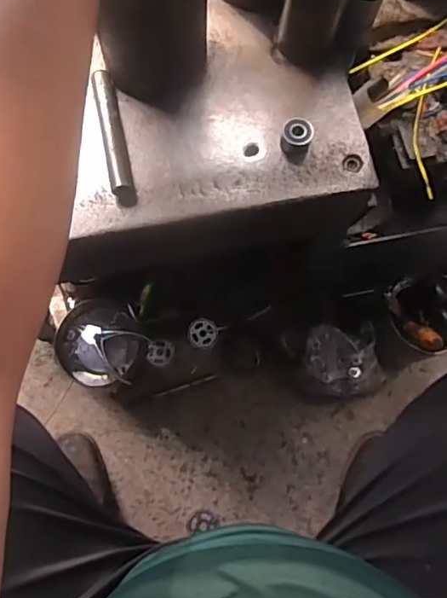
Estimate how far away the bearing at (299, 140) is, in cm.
54.5
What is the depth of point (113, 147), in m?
0.542
